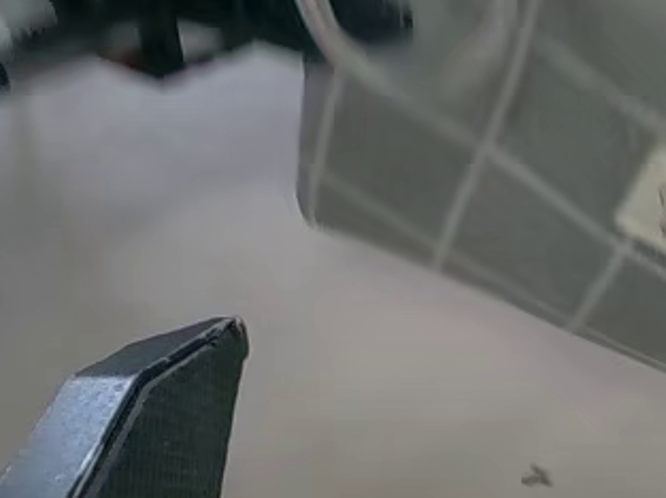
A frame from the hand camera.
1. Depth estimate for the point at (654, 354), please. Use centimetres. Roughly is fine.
around 26 cm
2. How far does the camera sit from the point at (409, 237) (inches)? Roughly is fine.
around 11 in
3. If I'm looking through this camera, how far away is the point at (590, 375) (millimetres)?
around 260 mm
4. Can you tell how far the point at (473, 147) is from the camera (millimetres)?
around 248 mm
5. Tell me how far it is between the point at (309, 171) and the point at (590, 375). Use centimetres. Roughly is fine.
around 12 cm
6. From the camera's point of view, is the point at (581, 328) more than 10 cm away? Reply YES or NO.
YES
